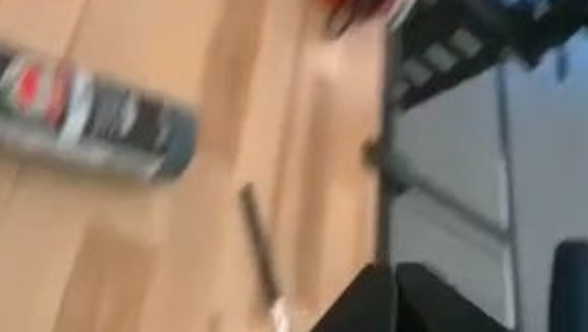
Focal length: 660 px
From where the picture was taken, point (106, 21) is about 44.0 cm away.
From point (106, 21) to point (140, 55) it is 3.0 cm.
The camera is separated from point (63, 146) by 35.3 cm.
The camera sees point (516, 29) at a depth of 83.5 cm.
